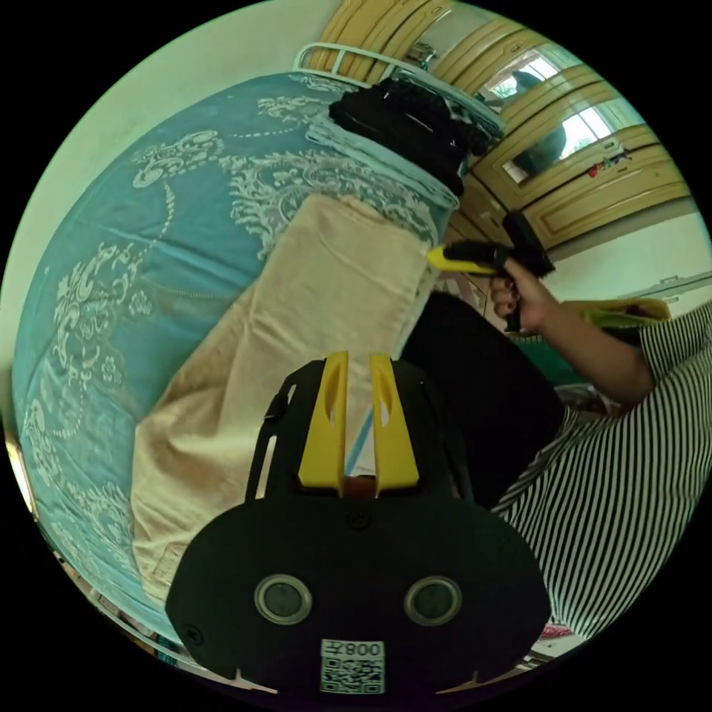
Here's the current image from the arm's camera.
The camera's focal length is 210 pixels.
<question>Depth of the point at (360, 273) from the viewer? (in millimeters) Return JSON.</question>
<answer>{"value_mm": 538}</answer>
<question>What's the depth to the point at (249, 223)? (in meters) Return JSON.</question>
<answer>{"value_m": 0.460}</answer>
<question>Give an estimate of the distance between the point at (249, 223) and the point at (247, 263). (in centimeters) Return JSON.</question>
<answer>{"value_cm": 13.8}</answer>
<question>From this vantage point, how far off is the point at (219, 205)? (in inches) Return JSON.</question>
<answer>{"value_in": 16.7}</answer>
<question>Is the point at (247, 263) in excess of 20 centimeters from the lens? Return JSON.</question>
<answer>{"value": true}</answer>
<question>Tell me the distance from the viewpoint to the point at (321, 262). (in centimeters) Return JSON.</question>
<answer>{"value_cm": 50.7}</answer>
